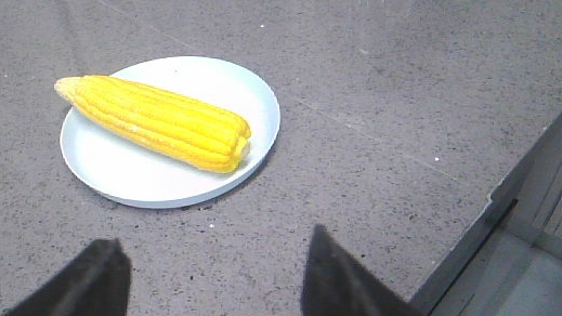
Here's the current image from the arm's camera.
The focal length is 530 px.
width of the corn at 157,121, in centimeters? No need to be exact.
~5 centimeters

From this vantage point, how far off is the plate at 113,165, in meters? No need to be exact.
~0.43 meters

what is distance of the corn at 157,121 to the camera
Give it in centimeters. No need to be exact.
~41 centimeters

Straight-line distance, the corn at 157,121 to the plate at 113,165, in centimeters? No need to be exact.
~6 centimeters

